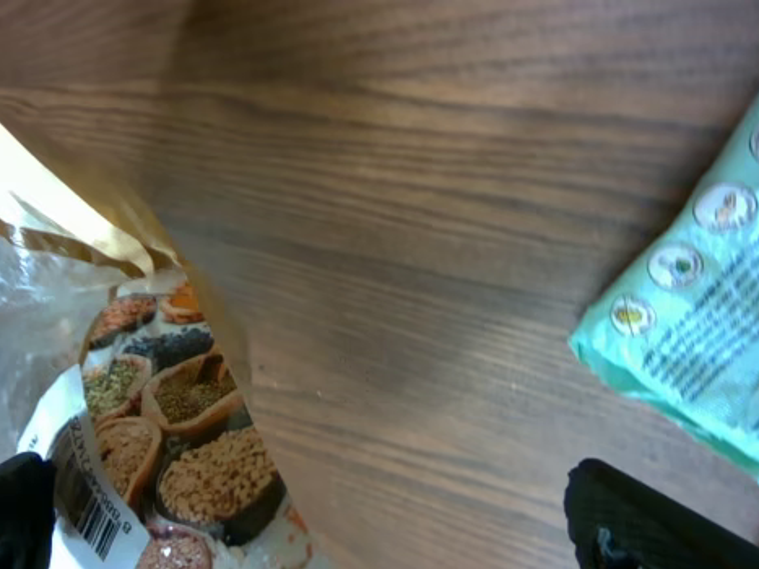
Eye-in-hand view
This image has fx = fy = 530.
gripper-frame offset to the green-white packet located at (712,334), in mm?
107 mm right, 0 mm up and 55 mm forward to reach the green-white packet located at (712,334).

